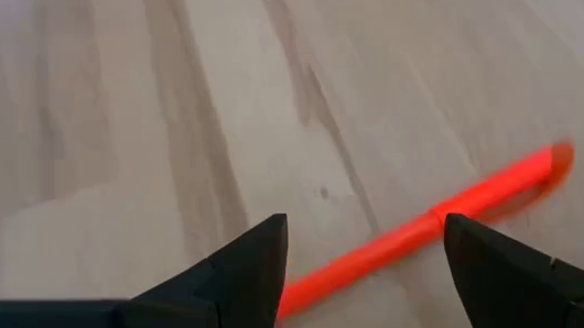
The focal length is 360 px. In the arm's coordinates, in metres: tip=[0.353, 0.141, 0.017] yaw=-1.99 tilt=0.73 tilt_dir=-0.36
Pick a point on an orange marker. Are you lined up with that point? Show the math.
Orange marker: pixel (517, 186)
Spot straight below the gripper: (362, 240)
Error right in the image ≈ 0.059 m
Error up in the image ≈ 0.018 m
Image right, in the arm's axes = (cos(yaw), sin(yaw)) = (cos(-1.99), sin(-1.99)) = (-0.407, -0.913)
Image up, in the arm's axes = (-sin(yaw), cos(yaw)) = (0.913, -0.407)
Move = error right × image right + error up × image up = 0.059 × (-0.407, -0.913) + 0.018 × (0.913, -0.407) = (-0.008, -0.061) m
Goal = tip + move = (0.353, 0.141) + (-0.008, -0.061) = (0.345, 0.080) m
Length of the move = √((-0.008)² + (-0.061)²) = 0.062 m
Lined up (within 0.02 m)? 0.062 ≥ 0.02, so no
